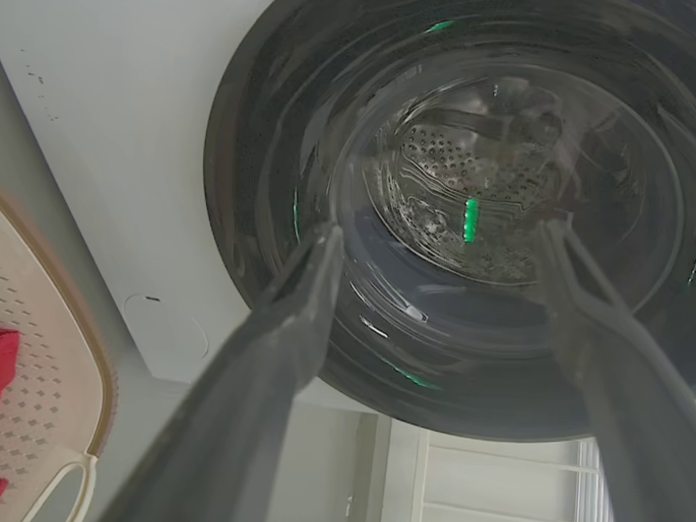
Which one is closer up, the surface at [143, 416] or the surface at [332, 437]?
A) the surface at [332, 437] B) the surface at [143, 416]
B) the surface at [143, 416]
